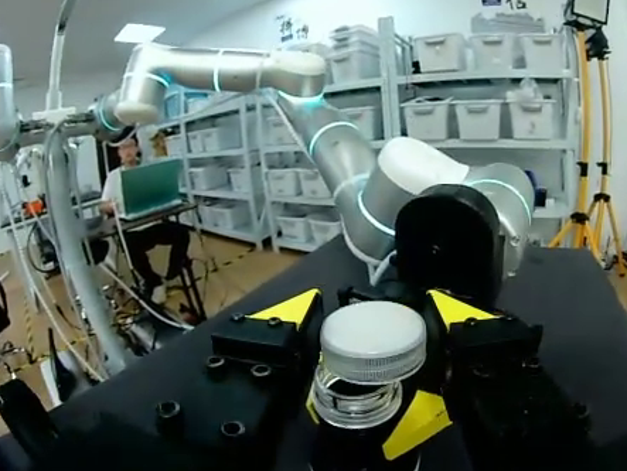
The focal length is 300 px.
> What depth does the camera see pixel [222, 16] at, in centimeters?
About 283.8 cm.
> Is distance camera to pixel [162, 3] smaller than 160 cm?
Nope.
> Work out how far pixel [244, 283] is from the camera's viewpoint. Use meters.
About 2.116 m.
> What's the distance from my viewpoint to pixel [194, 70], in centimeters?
About 54.0 cm.
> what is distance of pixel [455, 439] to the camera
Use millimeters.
About 231 mm.
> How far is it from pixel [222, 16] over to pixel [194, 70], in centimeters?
About 336.4 cm.
